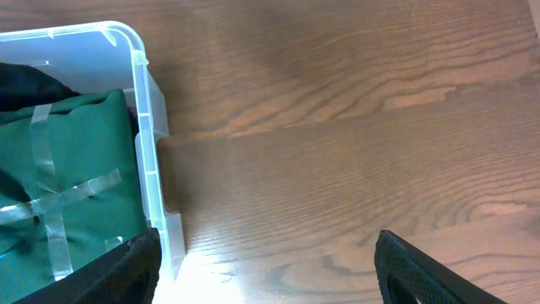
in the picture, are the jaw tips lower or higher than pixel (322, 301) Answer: higher
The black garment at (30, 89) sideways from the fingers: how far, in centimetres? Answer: left by 23.8
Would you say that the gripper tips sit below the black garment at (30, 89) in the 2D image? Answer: yes
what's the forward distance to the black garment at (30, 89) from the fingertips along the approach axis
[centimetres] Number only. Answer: 19.8
